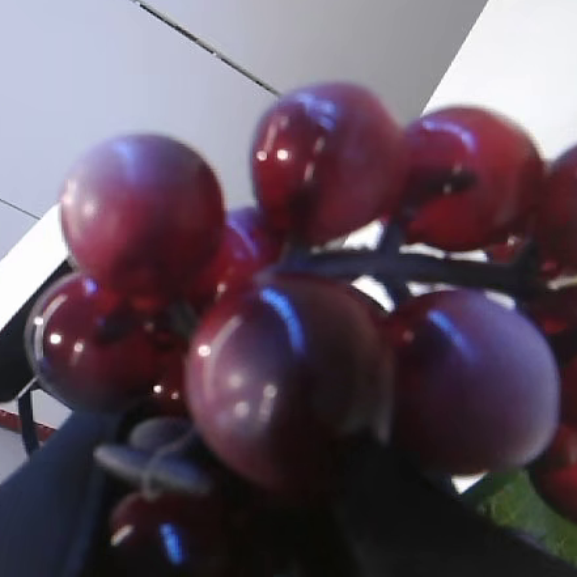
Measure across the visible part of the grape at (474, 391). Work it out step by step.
True size ≈ 2.2 cm
Edges: (469, 292), (479, 471)
Size in the image = √((479 - 469)² + (471 - 292)²) = 179 px
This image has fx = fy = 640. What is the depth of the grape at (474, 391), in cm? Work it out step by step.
Depth = focal length × true size / size in the image = 640 × 2.2 / 179 = 7.9 cm
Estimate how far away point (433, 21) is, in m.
1.36
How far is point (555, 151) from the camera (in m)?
0.64
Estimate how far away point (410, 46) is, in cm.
136.1
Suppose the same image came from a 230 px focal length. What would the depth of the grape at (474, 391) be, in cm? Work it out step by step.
Depth = focal length × true size / size in the image = 230 × 2.2 / 179 = 2.8 cm
